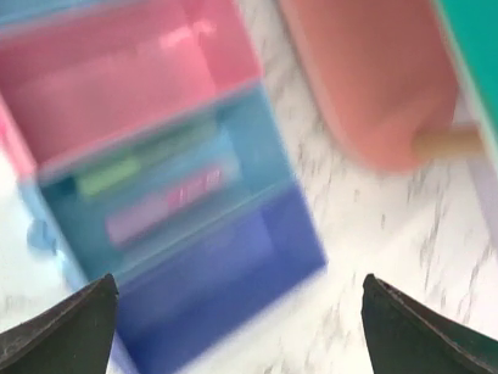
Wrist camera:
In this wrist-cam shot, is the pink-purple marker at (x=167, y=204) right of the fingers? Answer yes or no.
no
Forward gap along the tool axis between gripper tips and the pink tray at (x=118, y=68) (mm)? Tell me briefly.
About 230mm along the axis.
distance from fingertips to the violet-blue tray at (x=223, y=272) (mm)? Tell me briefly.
Around 249mm, I'd say.
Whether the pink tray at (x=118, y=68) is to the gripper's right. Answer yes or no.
no
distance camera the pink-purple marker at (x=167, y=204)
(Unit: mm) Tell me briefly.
Roughly 352mm from the viewpoint.
